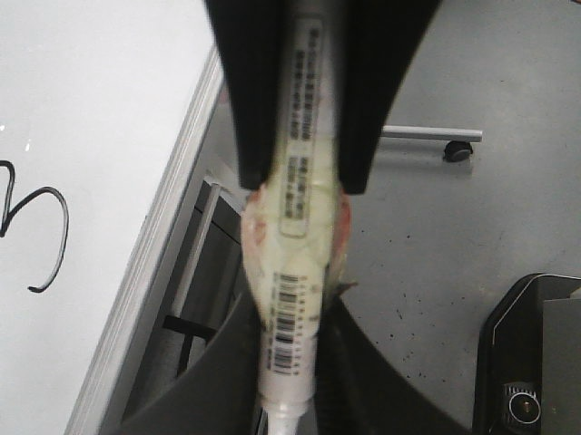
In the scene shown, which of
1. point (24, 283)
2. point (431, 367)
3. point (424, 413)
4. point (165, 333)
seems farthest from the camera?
point (431, 367)

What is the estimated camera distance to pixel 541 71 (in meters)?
1.229

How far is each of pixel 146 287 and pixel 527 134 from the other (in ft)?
3.717

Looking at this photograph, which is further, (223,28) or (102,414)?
(102,414)

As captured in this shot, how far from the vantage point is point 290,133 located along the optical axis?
0.088m

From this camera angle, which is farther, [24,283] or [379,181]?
[379,181]

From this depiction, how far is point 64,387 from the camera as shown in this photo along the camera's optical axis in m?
0.271

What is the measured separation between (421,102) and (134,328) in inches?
45.40

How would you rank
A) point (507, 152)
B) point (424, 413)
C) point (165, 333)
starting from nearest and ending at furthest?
point (424, 413) < point (165, 333) < point (507, 152)

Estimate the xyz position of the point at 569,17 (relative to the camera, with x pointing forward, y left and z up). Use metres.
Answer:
(1.283, -0.793, 0.518)

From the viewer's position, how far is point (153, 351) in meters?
0.386

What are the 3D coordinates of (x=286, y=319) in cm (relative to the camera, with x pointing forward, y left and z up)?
(9.8, 0.1, -2.6)

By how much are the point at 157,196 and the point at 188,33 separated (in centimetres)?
13.3

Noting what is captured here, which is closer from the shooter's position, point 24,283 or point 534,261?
point 24,283

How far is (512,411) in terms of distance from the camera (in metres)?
0.719

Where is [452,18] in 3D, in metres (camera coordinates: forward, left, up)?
(1.376, -0.492, 0.552)

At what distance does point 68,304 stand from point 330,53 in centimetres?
25.9

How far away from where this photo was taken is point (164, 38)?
1.114ft

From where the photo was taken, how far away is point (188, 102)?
1.141ft

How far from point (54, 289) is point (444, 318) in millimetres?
922

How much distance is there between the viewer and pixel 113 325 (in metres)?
0.292

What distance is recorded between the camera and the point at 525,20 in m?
1.309
